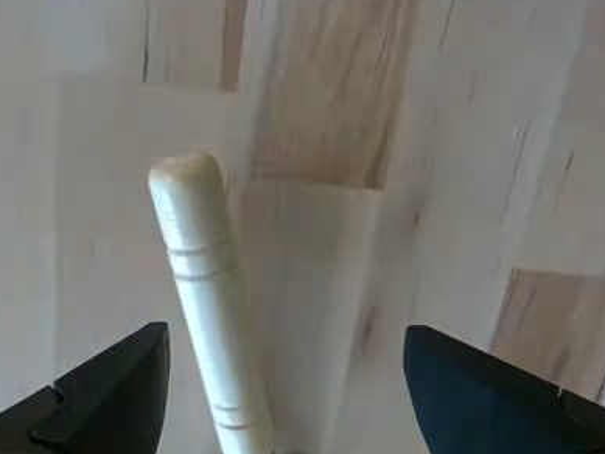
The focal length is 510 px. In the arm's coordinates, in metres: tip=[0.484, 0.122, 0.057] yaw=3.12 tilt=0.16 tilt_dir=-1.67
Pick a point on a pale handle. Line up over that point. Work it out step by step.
Pale handle: at (207, 325)
Going straight down, the gripper lands at: (275, 307)
Gap right in the image ≈ -0.018 m
Gap up in the image ≈ 0.002 m
Image right, in the arm's axes = (cos(yaw), sin(yaw)) = (cos(3.12), sin(3.12)) = (-1.000, 0.022)
Image up, in the arm's axes = (-sin(yaw), cos(yaw)) = (-0.022, -1.000)
Move = gap right * image right + gap up * image up = -0.018 * (-1.000, 0.022) + 0.002 * (-0.022, -1.000) = (0.018, -0.002) m
Target = tip + move = (0.484, 0.122) + (0.018, -0.002) = (0.502, 0.120) m
Distance to move = sqrt(0.018^2 + (-0.002)^2) = 0.018 m
Already lined up (within 0.02 m)? 0.018 < 0.02, so yes
